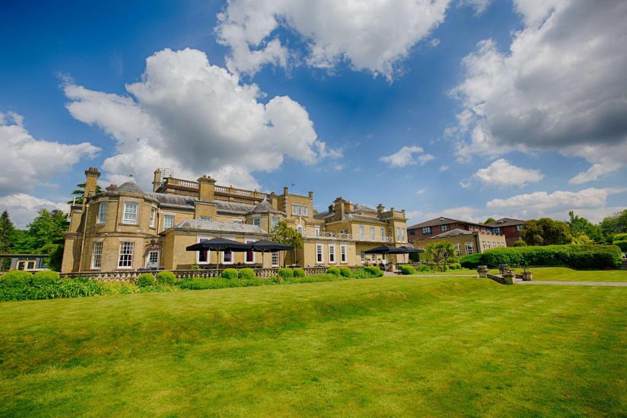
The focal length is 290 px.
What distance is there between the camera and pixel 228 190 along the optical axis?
141 feet

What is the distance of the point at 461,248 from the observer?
175 ft

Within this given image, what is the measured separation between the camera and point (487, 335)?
8.68 metres

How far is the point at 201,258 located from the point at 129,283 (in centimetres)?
965

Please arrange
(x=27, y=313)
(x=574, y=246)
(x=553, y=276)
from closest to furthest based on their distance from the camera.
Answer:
(x=27, y=313) → (x=553, y=276) → (x=574, y=246)

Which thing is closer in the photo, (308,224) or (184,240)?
(184,240)

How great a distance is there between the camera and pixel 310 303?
11.9 metres

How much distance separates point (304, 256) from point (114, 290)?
21.6 m

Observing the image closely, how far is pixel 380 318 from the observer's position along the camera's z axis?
11070 millimetres

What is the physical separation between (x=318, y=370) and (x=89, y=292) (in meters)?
14.3

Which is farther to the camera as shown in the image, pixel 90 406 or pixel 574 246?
pixel 574 246

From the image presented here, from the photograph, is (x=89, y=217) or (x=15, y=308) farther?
(x=89, y=217)

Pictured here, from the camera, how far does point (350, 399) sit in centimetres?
520

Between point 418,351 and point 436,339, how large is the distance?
1250 mm

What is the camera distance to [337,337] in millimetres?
8820

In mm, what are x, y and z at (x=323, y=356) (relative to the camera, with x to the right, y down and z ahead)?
(254, 3709, 7305)

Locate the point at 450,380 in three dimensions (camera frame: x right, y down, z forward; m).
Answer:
(2.75, 3.46, 5.84)

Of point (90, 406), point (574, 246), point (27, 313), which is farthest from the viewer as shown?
point (574, 246)

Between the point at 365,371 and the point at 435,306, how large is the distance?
8077 mm

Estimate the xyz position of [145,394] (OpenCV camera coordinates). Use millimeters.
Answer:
(-3217, 3551, 5562)

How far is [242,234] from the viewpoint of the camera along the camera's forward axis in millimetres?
30172

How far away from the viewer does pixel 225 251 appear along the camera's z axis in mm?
28094

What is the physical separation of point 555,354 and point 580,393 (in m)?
2.19
